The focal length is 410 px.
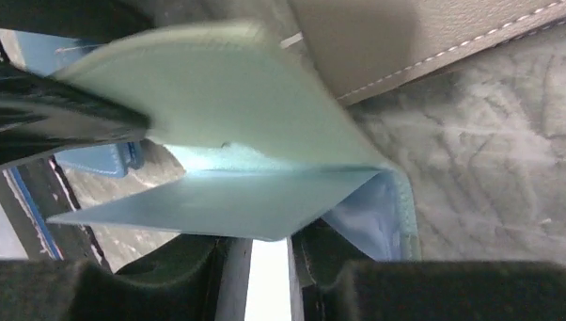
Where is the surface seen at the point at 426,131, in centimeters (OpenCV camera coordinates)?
(4.4, -0.9, 12.4)

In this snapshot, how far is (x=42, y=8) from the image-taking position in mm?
142

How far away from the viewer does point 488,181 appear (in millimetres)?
120

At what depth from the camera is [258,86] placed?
0.108 metres

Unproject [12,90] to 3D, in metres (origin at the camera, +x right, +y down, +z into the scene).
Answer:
(-0.071, -0.018, 0.106)

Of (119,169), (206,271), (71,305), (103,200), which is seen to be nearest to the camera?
(71,305)

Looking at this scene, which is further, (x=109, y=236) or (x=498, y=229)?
(x=109, y=236)

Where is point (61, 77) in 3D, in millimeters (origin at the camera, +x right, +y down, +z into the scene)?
(-67, -25, 121)

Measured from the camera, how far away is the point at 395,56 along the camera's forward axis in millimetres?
100

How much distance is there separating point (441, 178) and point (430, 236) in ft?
0.073

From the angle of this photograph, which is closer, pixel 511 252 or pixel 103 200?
pixel 511 252

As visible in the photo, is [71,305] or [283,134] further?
[283,134]

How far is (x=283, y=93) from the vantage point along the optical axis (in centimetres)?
10.9

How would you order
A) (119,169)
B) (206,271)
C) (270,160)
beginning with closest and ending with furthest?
1. (206,271)
2. (270,160)
3. (119,169)

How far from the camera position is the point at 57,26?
150 mm

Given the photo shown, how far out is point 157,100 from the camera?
0.417 ft

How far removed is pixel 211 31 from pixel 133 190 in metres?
0.157

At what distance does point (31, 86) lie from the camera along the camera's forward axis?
4.34 inches

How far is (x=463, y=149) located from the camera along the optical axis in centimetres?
12.0

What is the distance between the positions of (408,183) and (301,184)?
0.036 m

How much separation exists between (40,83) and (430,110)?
0.369 ft

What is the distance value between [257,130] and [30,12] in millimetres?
94
